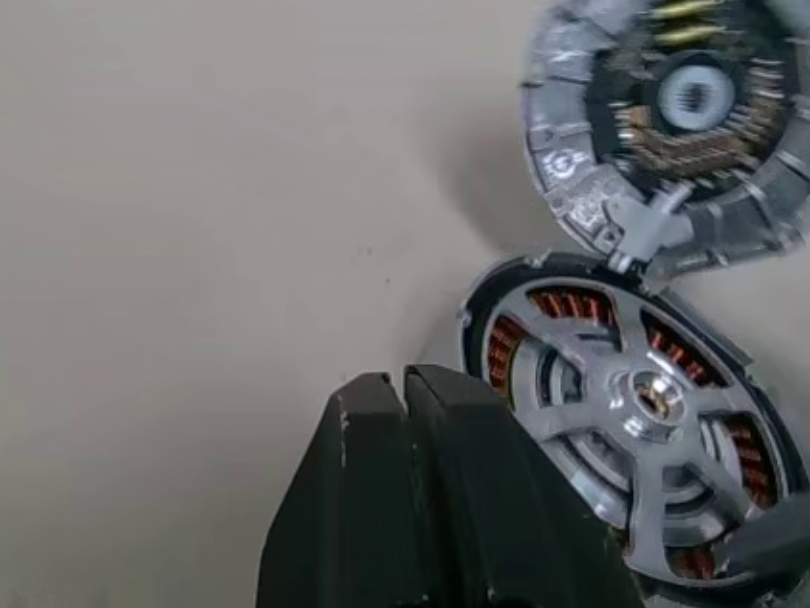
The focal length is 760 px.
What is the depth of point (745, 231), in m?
0.185
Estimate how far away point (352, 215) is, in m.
0.201
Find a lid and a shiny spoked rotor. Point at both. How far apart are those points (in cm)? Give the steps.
Lid: at (701, 87), depth ~ 18.1 cm
Shiny spoked rotor: at (642, 407), depth ~ 17.1 cm
Offset across the image ~ 7.8 cm
Depth offset = 18.1 - 17.1 = 1.0 cm
Total distance = sqrt(offset across the image**2 + depth offset**2) = sqrt(7.8**2 + 1.0**2) = 7.9 cm
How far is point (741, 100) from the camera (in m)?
0.180
